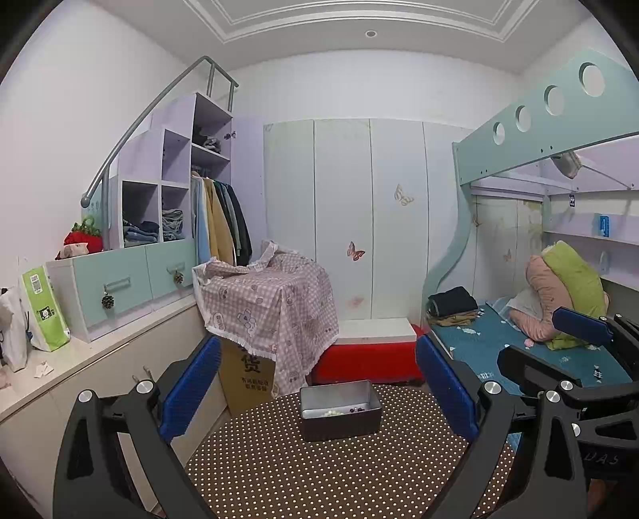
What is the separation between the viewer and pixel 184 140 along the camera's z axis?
112.1 centimetres

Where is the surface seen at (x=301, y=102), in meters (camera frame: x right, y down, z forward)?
(-0.142, -1.260, 1.575)

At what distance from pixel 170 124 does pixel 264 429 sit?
1.608m

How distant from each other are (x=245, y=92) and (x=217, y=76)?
0.383 meters

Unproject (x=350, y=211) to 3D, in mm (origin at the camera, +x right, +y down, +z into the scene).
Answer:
(208, -386, 1673)

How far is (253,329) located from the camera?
1.027 meters

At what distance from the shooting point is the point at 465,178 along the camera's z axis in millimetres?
1385

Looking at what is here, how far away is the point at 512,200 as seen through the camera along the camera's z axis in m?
1.450

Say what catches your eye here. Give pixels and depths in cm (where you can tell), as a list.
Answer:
- brown dotted cloth [319,470]: 30.3 cm
- pink checked cloth [272,304]: 101.5 cm
- grey metal tin [338,411]

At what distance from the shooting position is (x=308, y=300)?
1.341 m

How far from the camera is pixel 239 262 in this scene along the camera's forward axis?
1.554 meters

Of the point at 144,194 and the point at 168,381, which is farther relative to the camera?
the point at 144,194

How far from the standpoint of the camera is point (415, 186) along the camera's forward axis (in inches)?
62.05

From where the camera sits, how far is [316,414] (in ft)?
1.475

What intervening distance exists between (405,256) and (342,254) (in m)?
0.443

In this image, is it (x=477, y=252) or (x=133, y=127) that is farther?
(x=477, y=252)

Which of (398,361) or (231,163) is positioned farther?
(231,163)

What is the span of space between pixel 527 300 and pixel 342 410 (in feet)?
4.791
